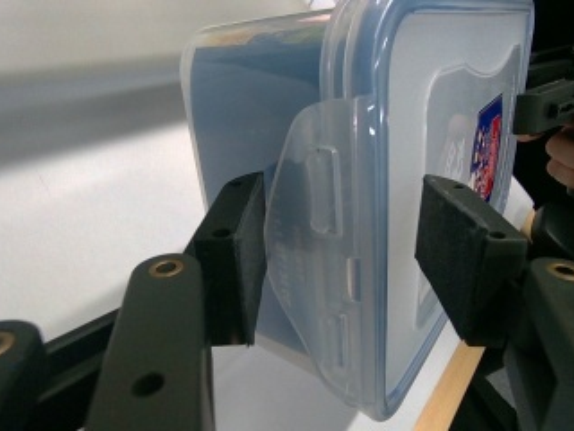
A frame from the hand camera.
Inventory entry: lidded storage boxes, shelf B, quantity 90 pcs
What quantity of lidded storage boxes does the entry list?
The entry lists 90 pcs of lidded storage boxes.
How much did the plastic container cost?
The photo doesn't show what the container cost.
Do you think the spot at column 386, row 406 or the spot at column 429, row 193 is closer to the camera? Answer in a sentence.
Checking the spot at column 386, row 406 against the spot at column 429, row 193, the one with less depth is the spot at column 429, row 193.
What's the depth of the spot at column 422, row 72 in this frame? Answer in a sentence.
The camera sees the spot at column 422, row 72 at a depth of 0.129 metres.
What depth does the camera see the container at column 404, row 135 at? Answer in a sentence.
The z-distance from the camera to the container at column 404, row 135 is 0.127 metres.
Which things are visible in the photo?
Plastic container, black gripper jaws, white surface, wooden edge, fingers
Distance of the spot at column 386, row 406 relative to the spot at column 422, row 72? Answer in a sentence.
The vector from the spot at column 422, row 72 to the spot at column 386, row 406 has a length of 0.122 metres.
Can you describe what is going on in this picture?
A clear plastic container with a clip-on lid is tipped on its side between the dark jaws of a gripper. It sits against a plain white surface, with a strip of light wood near the bottom right. Part of a person's hand shows at the right edge.
